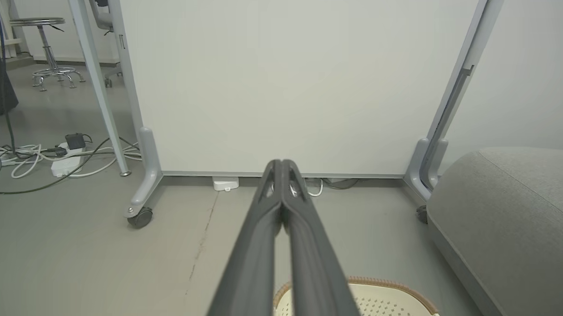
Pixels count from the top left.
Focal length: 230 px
ok so point [176, 147] and point [425, 264], which one is further away from the camera in this shot -> Point [176, 147].
How far off is point [411, 20] from whoever took this picture (cm)? -> 60.9 cm.
Would you say point [379, 112] lies more than 140 cm from where the camera is? True or false? -> False.
What's the as-the-crow-flies distance from point [425, 264] to point [418, 218] (cm)? -> 19.3 cm.
From point [379, 112], how far is point [176, 147] (cm)? -> 69.2 cm.
Of point [418, 218] and point [179, 91], which sits deeper in the scene? -> Point [418, 218].
Please tell me the depth of point [330, 115] as seen from the camera. [cm] -> 75.0 cm.
